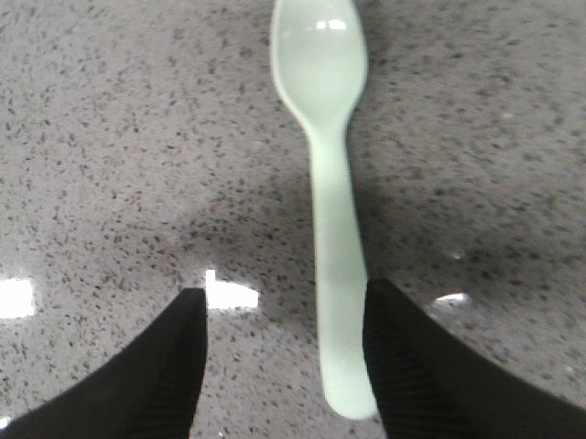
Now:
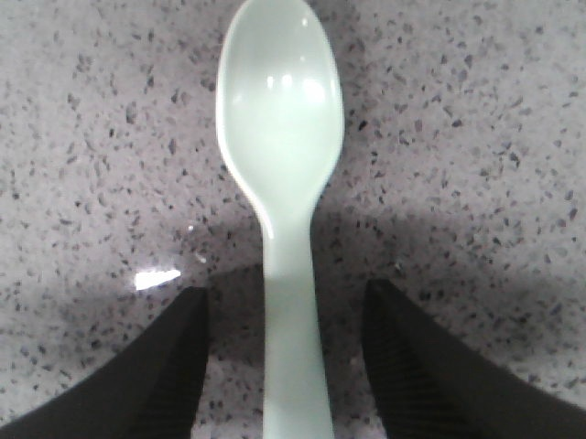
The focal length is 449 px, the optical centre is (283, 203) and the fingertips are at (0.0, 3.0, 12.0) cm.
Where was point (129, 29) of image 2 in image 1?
[209, 7]
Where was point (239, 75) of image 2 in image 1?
[288, 18]
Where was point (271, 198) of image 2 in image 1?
[314, 120]
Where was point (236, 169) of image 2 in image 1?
[286, 94]
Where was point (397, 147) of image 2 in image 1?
[411, 77]
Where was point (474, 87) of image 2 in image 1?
[469, 26]
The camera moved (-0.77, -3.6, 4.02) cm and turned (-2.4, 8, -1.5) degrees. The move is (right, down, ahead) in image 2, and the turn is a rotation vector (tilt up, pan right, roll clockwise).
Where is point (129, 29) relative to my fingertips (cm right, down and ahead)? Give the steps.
In image 1: (209, 7)
Lens distortion: small
With the camera's turn undone = (209, 7) rotated by (2.4, -8, 1.5) degrees = (146, -26)
Shift in y = -26 - 29 = -55 px
Pixels from centre = -26 - 203 = -229 px
Depth = (focal length × move down - pixels from centre × move ahead) / shift = (449 × (-3.6) - (-229) × 4.02) / (-55) = (-1616.4 - (-920.58)) / (-55) = -695.82 / (-55) = 12.7 cm
Right of the camera = (x - centre x) × depth / focal length = (129 - 283) × 12.7 / 449 = -4.4 cm
Down from the camera = (y - centre y) × depth / focal length = (29 - 203) × 12.7 / 449 = -4.9 cm
Offset = (right, down, depth) - fingertips = (-4.4, -4.9, 12.7) - (0.0, 3.0, 12.0) = (-4.4, -7.9, 0.7) cm
Between the fingers? no
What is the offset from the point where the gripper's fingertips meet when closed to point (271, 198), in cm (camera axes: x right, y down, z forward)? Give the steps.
In image 1: (314, 120)
Lens distortion: small
With the camera's turn undone = (314, 120) rotated by (2.4, -8, 1.5) degrees = (254, 100)
Shift in y = 100 - 198 = -98 px
Pixels from centre = 100 - 203 = -103 px
Depth = (focal length × move down - pixels from centre × move ahead) / shift = (449 × (-3.6) - (-103) × 4.02) / (-98) = (-1616.4 - (-414.06)) / (-98) = -1202.34 / (-98) = 12.3 cm
Right of the camera = (x - centre x) × depth / focal length = (271 - 283) × 12.3 / 449 = -0.3 cm
Down from the camera = (y - centre y) × depth / focal length = (198 - 203) × 12.3 / 449 = -0.1 cm
Offset = (right, down, depth) - fingertips = (-0.3, -0.1, 12.3) - (0.0, 3.0, 12.0) = (-0.3, -3.1, 0.3) cm
Between the fingers? no
